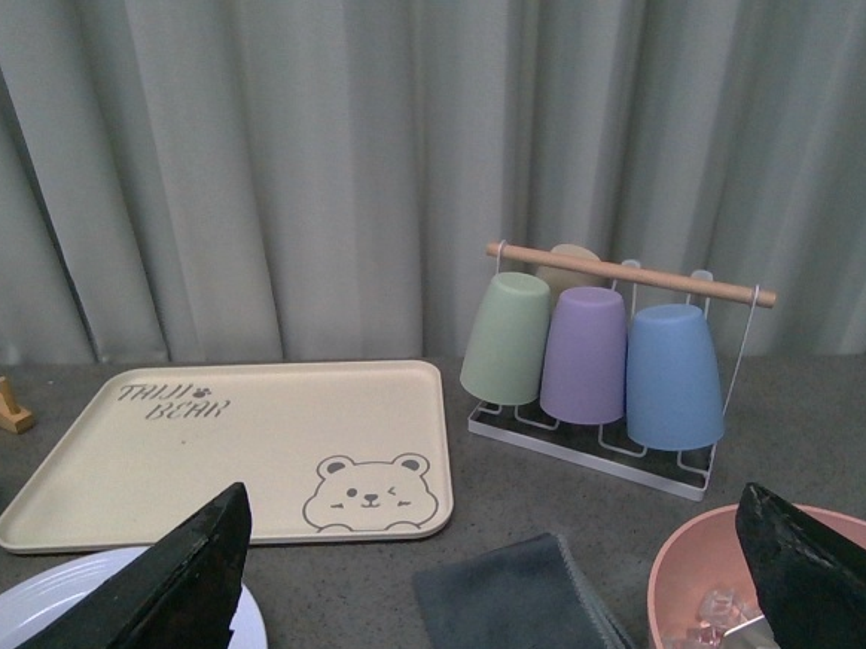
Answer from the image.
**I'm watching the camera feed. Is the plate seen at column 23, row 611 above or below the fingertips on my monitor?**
The plate seen at column 23, row 611 appears below the fingertips in the photo.

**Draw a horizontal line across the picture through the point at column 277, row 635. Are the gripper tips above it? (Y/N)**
Y.

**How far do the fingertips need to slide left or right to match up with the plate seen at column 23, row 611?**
Roughly 29.1 centimeters to the left.

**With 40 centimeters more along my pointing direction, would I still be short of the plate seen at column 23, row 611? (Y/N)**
N

